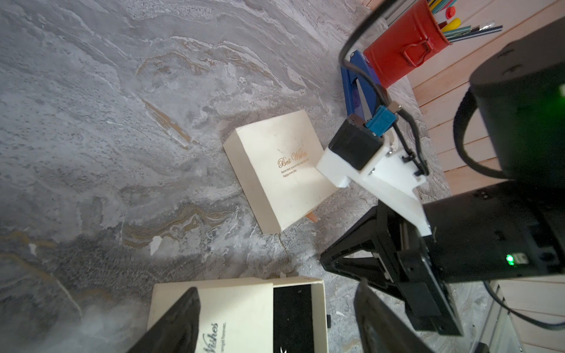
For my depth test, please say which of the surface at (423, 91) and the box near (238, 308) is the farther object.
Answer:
The farther one is the surface at (423, 91).
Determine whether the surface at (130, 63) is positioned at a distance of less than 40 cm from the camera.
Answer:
yes
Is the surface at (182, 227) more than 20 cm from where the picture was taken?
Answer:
no
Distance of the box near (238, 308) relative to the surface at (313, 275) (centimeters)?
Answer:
That's roughly 10.5 cm.
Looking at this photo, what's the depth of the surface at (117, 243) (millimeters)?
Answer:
The surface at (117, 243) sits about 136 mm away.
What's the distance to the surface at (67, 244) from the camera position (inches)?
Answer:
Somewhere near 4.9 in.
